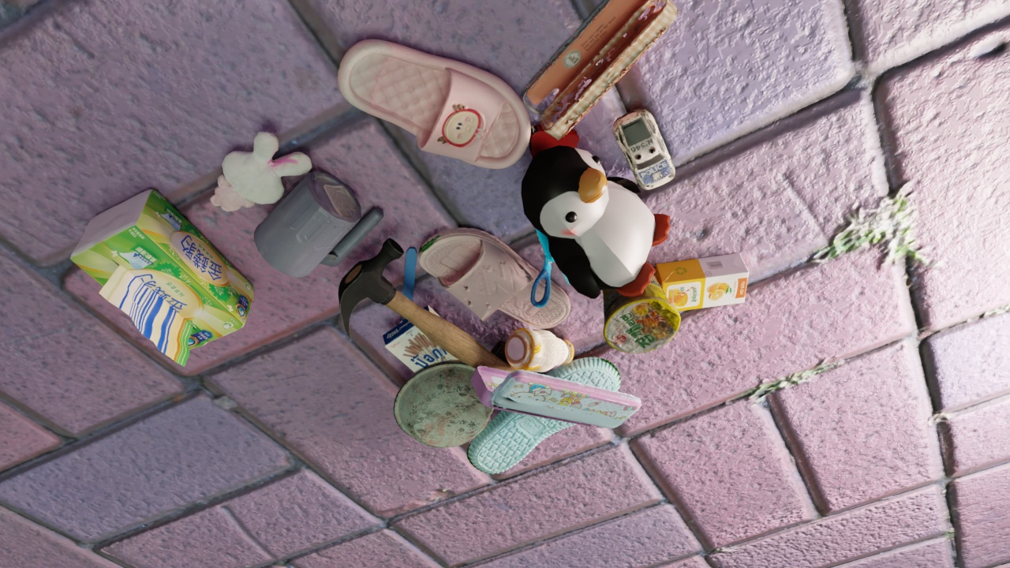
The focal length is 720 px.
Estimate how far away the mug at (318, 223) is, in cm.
87.2
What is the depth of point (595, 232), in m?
0.78
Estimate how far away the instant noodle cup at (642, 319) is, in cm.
96.4
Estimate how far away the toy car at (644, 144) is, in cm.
84.9
